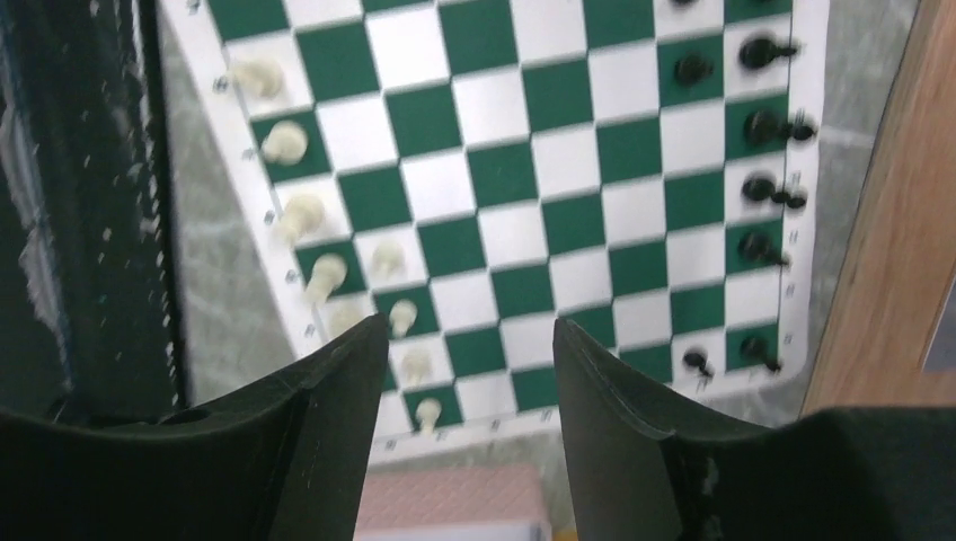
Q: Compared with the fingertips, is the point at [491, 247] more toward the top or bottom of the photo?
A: top
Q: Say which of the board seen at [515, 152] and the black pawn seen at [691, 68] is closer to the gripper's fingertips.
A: board
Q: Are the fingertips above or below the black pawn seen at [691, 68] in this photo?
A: below
